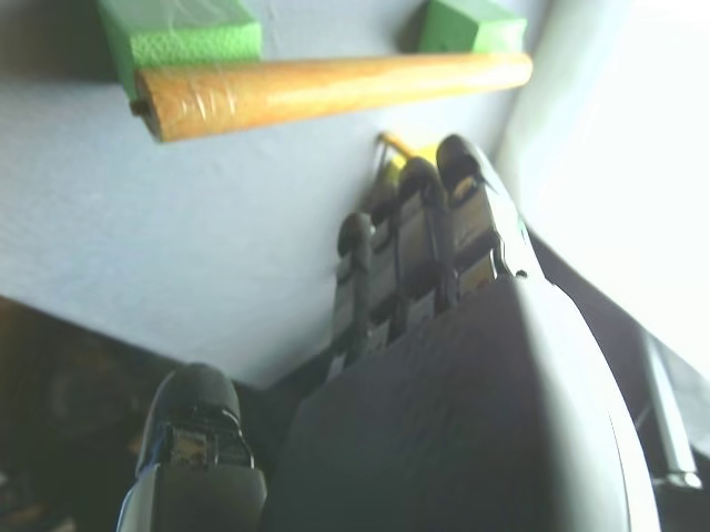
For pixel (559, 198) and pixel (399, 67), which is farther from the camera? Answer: Pixel (559, 198).
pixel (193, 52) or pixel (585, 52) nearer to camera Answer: Pixel (193, 52).
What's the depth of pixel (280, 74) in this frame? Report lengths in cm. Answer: About 15.6 cm.
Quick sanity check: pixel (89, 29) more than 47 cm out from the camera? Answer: No.
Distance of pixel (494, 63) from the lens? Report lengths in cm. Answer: About 26.9 cm.
